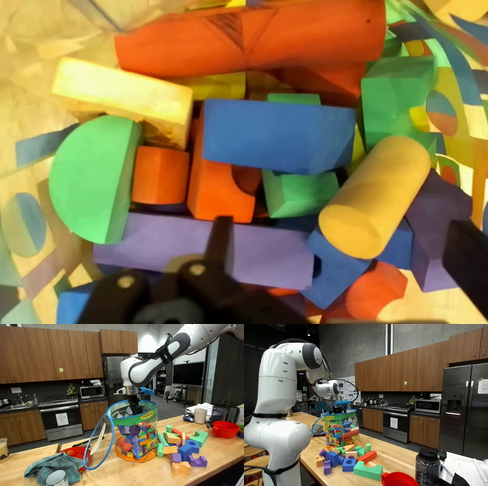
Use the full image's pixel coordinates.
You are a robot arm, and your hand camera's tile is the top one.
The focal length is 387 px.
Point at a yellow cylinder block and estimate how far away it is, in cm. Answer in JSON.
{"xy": [378, 195], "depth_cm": 21.3}
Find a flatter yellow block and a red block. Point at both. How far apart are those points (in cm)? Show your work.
Flatter yellow block: pixel (219, 87), depth: about 26.0 cm
Red block: pixel (253, 40), depth: about 21.8 cm
Gap across the image: about 2.9 cm
Depth gap = 26.0 - 21.8 = 4.2 cm
Total distance = sqrt(gap across the image^2 + depth gap^2) = sqrt(2.9^2 + 4.2^2) = 5.1 cm
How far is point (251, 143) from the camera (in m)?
0.225
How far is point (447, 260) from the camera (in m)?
0.158
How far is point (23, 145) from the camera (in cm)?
22.1
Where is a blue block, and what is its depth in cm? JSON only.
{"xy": [278, 135], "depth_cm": 21.8}
